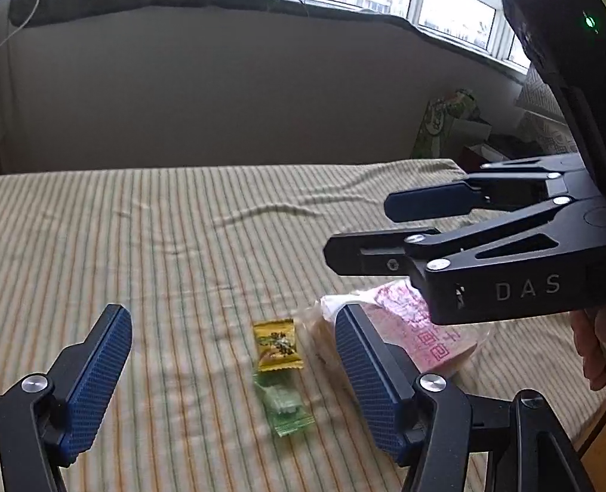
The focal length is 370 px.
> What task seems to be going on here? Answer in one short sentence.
Grippers seem to be used to pick up small packaged items from a cloth-covered surface.
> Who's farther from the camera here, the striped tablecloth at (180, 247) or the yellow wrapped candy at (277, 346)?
the striped tablecloth
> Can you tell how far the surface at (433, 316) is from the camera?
10.4 cm
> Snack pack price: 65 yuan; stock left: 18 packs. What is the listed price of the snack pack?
65 yuan
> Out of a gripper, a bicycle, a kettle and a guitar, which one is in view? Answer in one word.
Gripper
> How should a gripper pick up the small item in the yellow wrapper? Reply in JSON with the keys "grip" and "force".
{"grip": "pinch it from both sides", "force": "gentle"}
